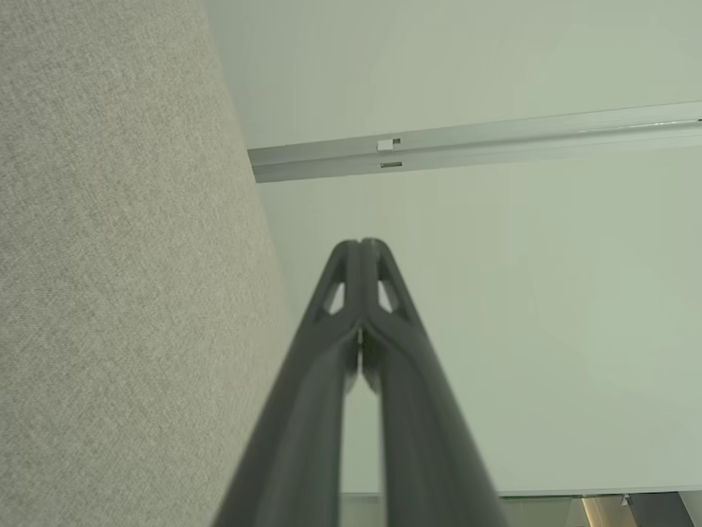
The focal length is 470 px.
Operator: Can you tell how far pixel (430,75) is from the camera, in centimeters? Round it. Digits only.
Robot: 65
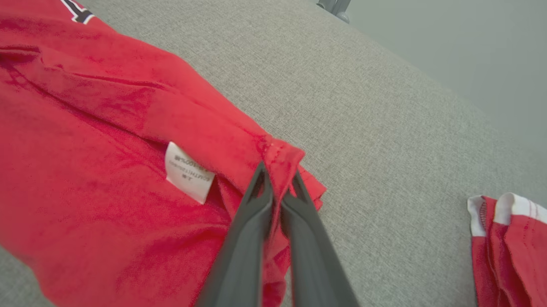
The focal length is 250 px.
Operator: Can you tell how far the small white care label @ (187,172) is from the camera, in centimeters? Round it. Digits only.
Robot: 13
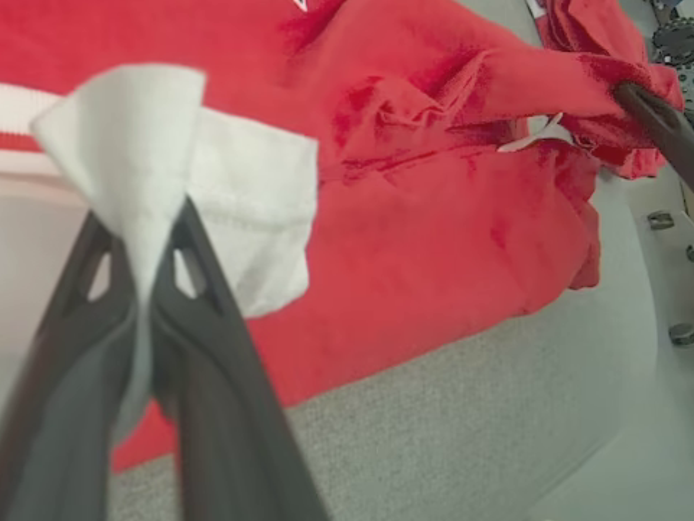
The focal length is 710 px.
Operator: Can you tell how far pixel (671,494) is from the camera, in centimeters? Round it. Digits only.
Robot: 193
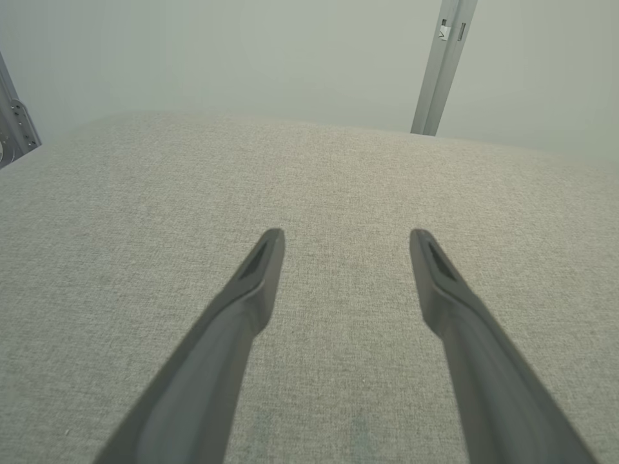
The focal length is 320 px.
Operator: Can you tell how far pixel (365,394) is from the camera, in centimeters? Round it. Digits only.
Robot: 17
